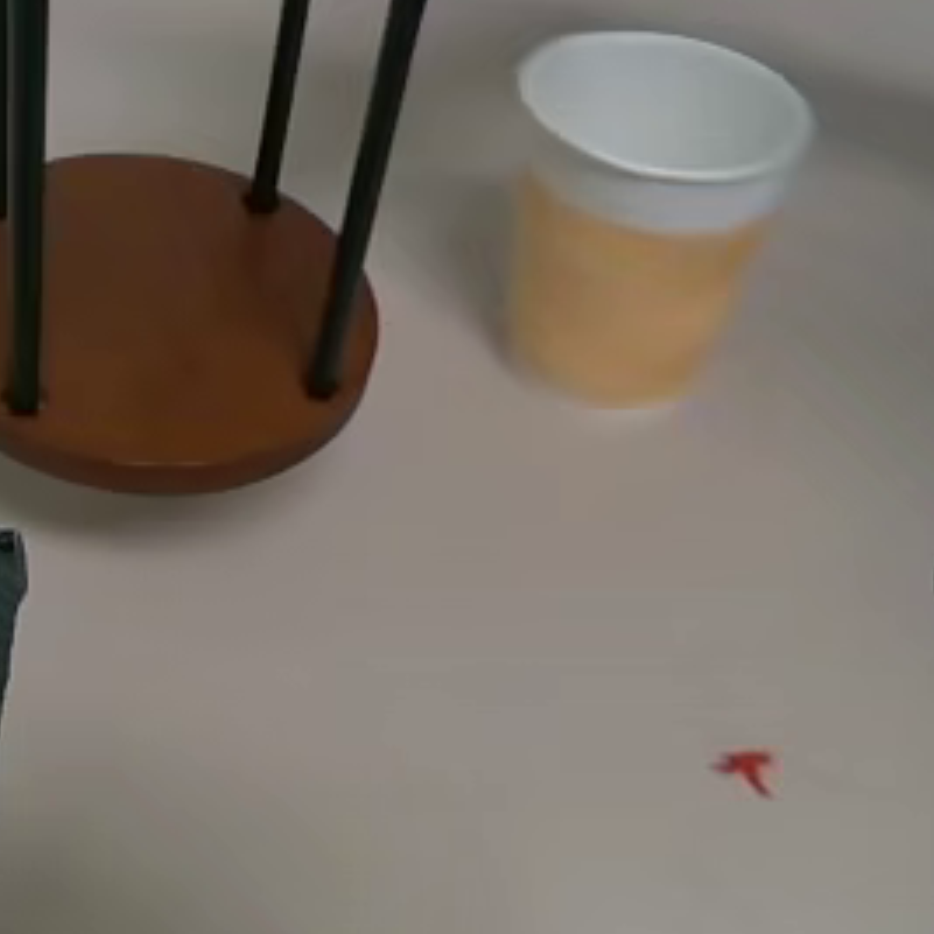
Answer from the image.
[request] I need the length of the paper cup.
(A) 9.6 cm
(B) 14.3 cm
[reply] (A)
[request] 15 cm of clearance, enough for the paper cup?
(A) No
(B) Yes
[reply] (B)
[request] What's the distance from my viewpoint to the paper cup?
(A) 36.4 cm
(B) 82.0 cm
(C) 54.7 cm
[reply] (A)
